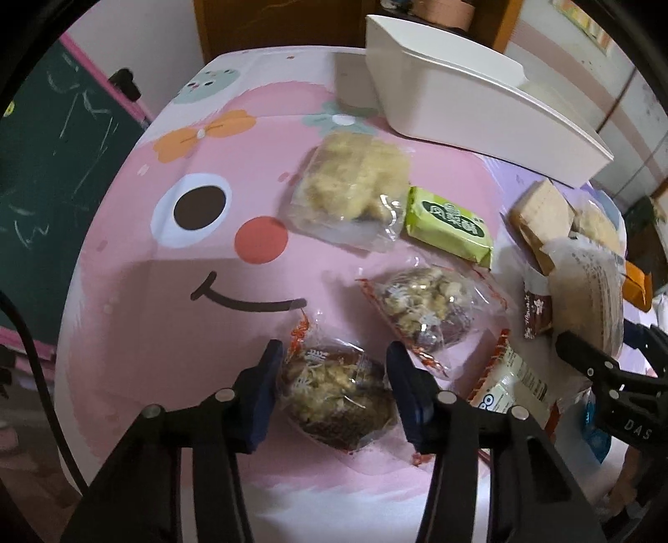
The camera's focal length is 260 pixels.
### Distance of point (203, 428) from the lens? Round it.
about 2in

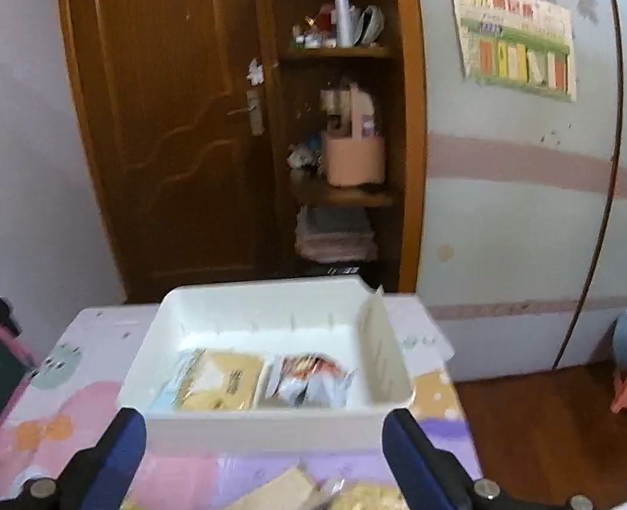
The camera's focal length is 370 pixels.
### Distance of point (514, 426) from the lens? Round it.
about 43in

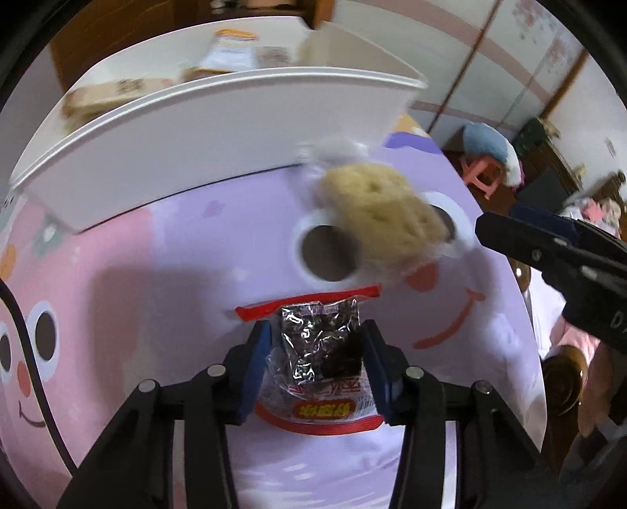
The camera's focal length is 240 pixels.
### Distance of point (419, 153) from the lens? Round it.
about 8in

